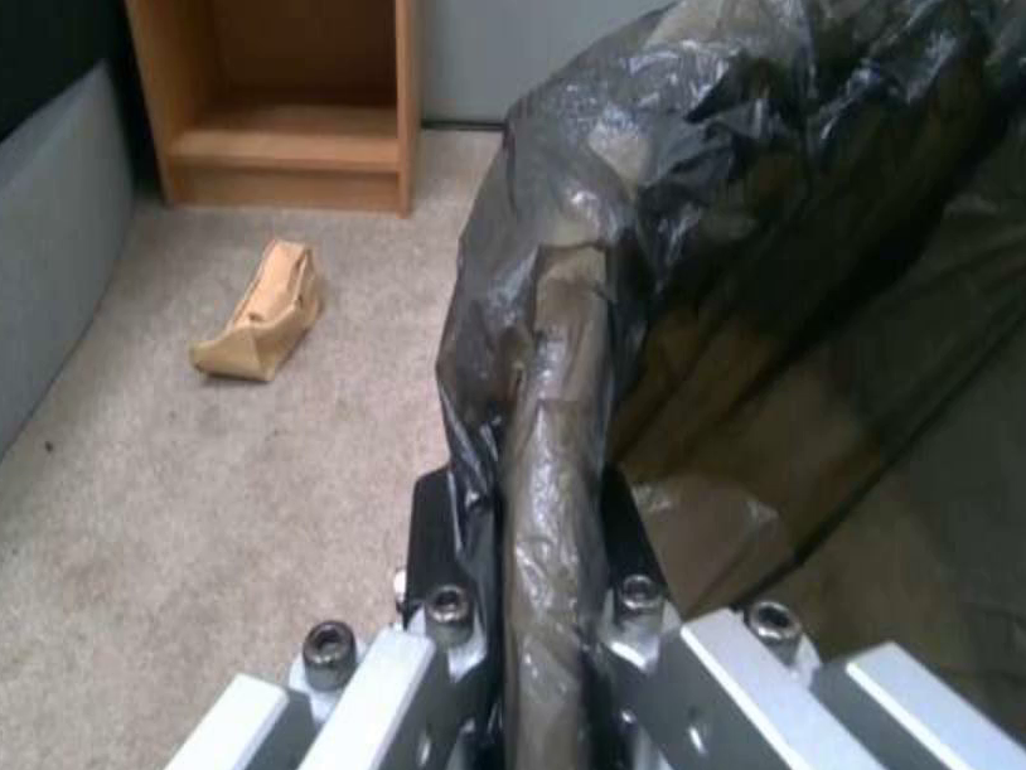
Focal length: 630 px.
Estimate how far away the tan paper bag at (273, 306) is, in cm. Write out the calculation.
True span: about 17.0 cm
Edge pixels: (223, 375), (311, 256)
Apparent span = sqrt((311 - 223)^2 + (375 - 256)^2) = 148 px
Depth = focal length * true span / apparent span = 630 * 17.0 / 148 = 72.4 cm
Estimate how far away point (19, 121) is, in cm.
66.9
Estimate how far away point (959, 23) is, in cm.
16.0
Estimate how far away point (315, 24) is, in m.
1.14
